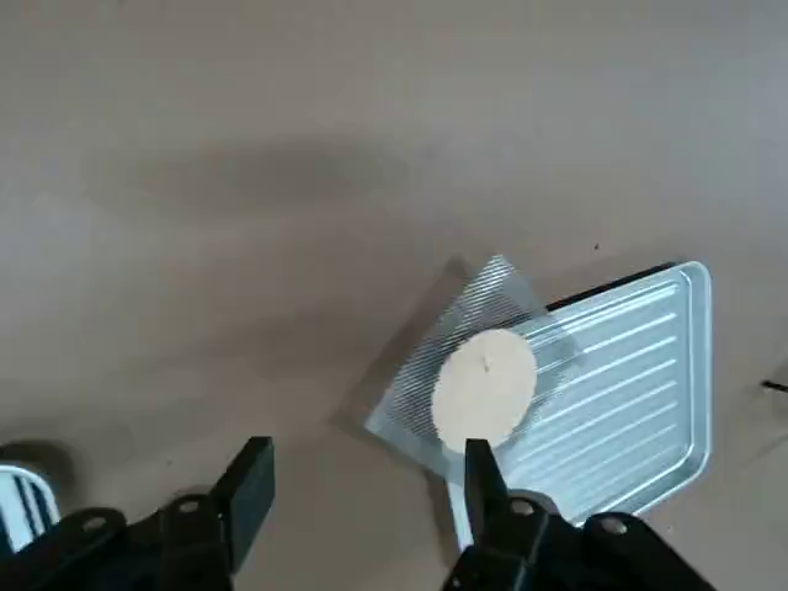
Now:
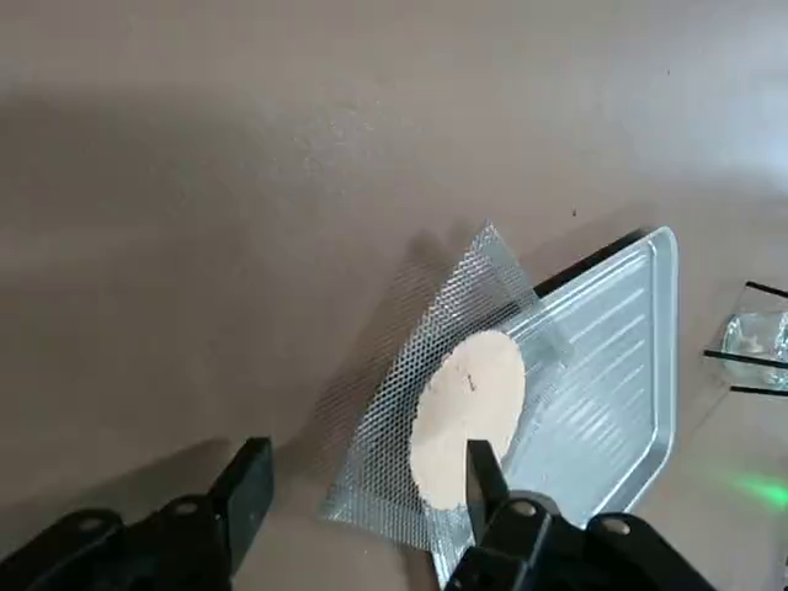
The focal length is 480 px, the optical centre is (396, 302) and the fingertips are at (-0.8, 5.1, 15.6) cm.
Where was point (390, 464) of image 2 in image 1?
[416, 408]
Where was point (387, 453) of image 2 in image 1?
[414, 400]
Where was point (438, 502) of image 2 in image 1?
[454, 446]
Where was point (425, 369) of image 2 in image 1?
[446, 349]
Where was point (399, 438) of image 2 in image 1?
[424, 392]
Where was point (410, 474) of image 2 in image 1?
[431, 419]
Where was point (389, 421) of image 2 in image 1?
[417, 379]
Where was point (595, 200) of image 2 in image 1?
[617, 236]
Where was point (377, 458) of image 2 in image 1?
[407, 402]
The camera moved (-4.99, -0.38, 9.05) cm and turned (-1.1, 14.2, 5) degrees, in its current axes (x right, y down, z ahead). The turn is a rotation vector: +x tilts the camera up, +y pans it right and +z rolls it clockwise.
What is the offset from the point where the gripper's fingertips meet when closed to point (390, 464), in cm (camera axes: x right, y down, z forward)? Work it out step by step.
Same point in image 1: (416, 408)
Lens distortion: small
With the camera's turn undone = (416, 408) rotated by (1.1, -14.2, -5) degrees = (305, 403)
Shift in x = 305 - 390 = -85 px
Pixels from centre = 305 - 396 = -91 px
Depth = (focal length * move right - pixels from centre * move ahead) / shift = (480 * (-4.99) - (-91) * 9.05) / (-85) = (-2395.2 - (-823.55)) / (-85) = -1571.65 / (-85) = 18.5 cm
Right of the camera = (x - centre x) * depth / focal length = (390 - 396) * 18.5 / 480 = -0.2 cm
Down from the camera = (y - centre y) * depth / focal length = (464 - 302) * 18.5 / 480 = 6.2 cm
From the fingertips = (right, down, depth) - fingertips = (-0.2, 6.2, 18.5) - (-0.8, 5.1, 15.6) = (0.6, 1.1, 2.9) cm
Between the fingers? no
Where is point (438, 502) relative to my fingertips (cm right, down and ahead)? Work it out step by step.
Same point in image 1: (454, 446)
Lens distortion: small
With the camera's turn undone = (454, 446) rotated by (1.1, -14.2, -5) degrees = (346, 435)
Shift in x = 346 - 438 = -92 px
Pixels from centre = 346 - 396 = -50 px
Depth = (focal length * move right - pixels from centre * move ahead) / shift = (480 * (-4.99) - (-50) * 9.05) / (-92) = (-2395.2 - (-452.5)) / (-92) = -1942.7 / (-92) = 21.1 cm
Right of the camera = (x - centre x) * depth / focal length = (438 - 396) * 21.1 / 480 = 1.8 cm
Down from the camera = (y - centre y) * depth / focal length = (502 - 302) * 21.1 / 480 = 8.8 cm
From the fingertips = (right, down, depth) - fingertips = (1.8, 8.8, 21.1) - (-0.8, 5.1, 15.6) = (2.6, 3.7, 5.5) cm
Between the fingers? no
